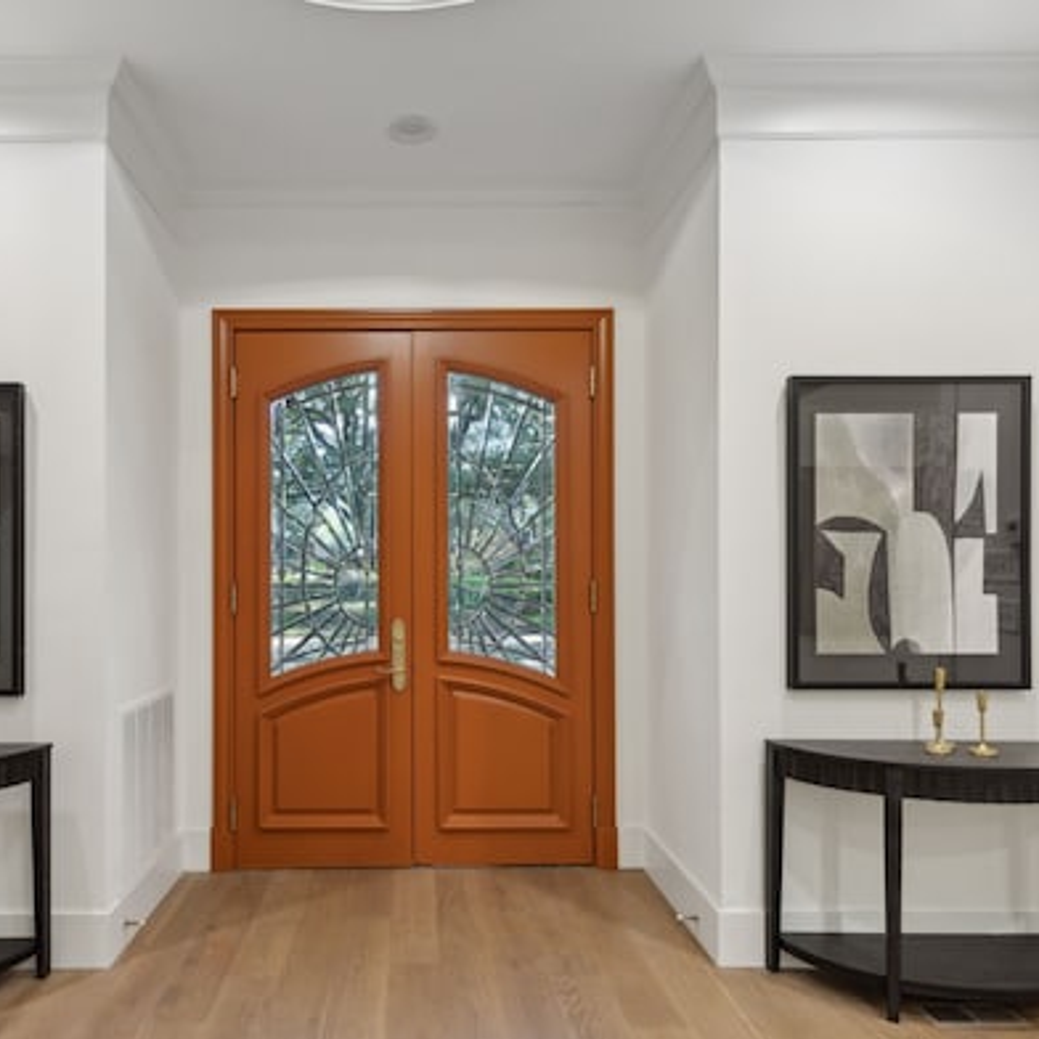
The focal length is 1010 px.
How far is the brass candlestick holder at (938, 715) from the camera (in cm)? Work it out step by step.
Edge pixels: (940, 665), (939, 754)
Real size ≈ 26.0 cm
Size in pixels = √((940 - 939)² + (754 - 665)²) = 89 px
Depth = focal length × real size / size in pixels = 1010 × 26.0 / 89 = 295.1 cm
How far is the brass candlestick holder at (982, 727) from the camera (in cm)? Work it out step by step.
Edge pixels: (977, 691), (988, 758)
Real size ≈ 19.5 cm
Size in pixels = √((988 - 977)² + (758 - 691)²) = 68 px
Depth = focal length × real size / size in pixels = 1010 × 19.5 / 68 = 289.6 cm
